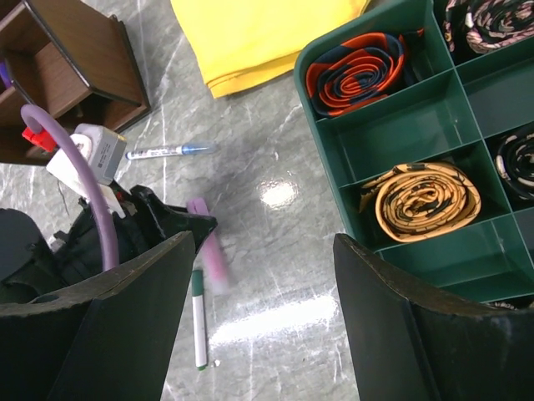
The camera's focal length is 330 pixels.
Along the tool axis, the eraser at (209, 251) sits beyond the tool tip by 12.9 cm.
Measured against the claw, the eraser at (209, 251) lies left.
